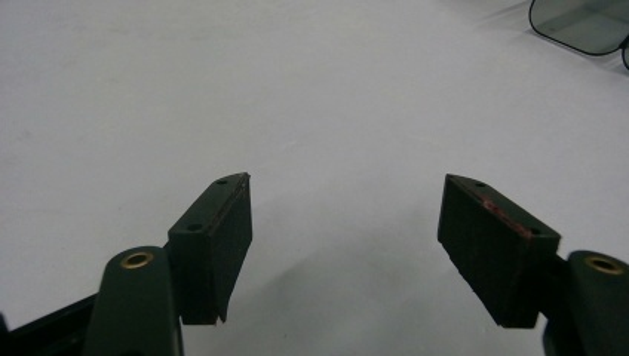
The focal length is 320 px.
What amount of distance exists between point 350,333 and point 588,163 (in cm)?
13.5

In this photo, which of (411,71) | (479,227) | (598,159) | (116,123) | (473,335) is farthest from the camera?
(411,71)

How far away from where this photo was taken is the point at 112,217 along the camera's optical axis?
139 millimetres

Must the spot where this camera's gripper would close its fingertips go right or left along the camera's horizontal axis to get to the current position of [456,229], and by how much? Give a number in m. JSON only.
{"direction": "right", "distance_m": 0.030}

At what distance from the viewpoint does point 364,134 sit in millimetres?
166

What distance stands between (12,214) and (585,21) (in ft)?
1.162

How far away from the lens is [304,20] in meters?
0.247

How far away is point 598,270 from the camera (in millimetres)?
61

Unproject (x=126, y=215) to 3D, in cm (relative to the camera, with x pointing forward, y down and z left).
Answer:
(13.9, 1.6, 8.2)

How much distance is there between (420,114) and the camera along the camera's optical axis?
0.174 meters

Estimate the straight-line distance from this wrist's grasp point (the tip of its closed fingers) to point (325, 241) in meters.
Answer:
0.023

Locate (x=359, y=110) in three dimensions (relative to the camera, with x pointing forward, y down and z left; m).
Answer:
(0.178, -0.037, -0.025)

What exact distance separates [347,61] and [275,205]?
0.386 ft

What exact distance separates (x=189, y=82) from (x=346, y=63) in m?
0.100

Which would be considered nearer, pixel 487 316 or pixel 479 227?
pixel 479 227

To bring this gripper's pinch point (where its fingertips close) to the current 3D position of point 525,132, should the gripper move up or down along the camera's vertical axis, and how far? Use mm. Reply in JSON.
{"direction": "up", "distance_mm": 31}

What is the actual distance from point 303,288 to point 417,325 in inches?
1.60

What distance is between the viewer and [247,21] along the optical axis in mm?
249

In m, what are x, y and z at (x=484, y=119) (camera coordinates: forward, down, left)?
(0.170, -0.031, -0.090)

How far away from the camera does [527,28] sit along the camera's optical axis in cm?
22.7

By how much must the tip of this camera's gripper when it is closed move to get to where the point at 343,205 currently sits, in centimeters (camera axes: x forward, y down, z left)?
(2.5, 0.4, -0.3)

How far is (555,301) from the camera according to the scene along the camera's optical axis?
0.203 ft

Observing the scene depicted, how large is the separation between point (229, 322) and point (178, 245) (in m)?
0.055

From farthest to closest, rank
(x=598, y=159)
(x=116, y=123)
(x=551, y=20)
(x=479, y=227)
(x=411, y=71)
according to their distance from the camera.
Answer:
(x=551, y=20), (x=411, y=71), (x=116, y=123), (x=598, y=159), (x=479, y=227)

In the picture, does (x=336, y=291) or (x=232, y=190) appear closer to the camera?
(x=232, y=190)

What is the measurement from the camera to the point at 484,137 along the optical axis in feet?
0.529

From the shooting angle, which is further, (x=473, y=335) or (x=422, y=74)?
(x=422, y=74)
